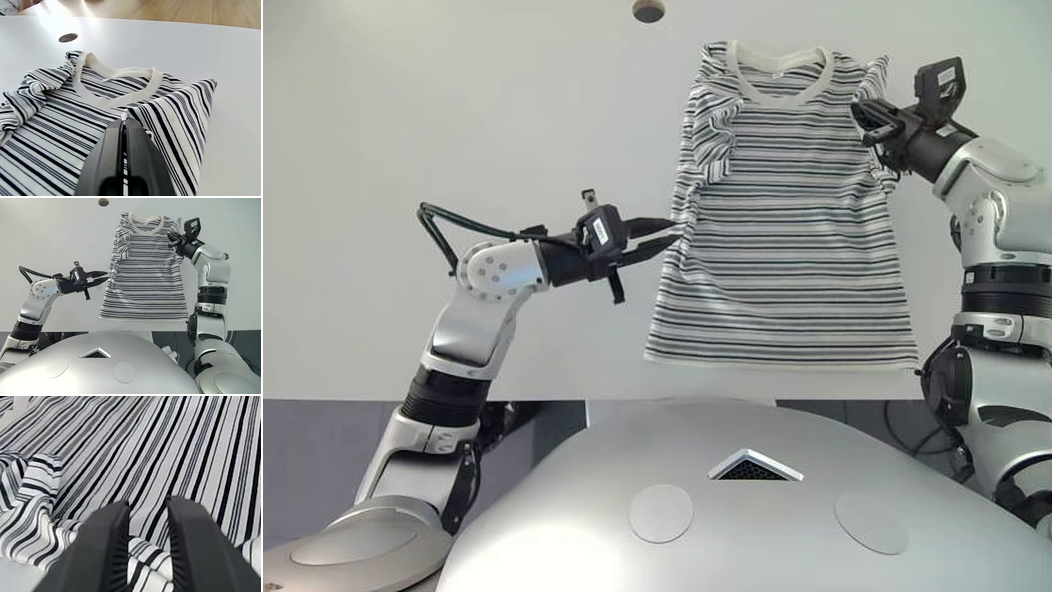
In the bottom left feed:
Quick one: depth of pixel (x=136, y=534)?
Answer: 0.181 m
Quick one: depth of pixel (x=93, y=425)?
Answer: 0.288 m
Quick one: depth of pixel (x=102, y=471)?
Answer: 0.232 m
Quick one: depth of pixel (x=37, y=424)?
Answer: 0.304 m
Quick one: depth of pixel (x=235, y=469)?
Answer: 0.217 m
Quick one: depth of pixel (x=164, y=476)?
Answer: 0.220 m
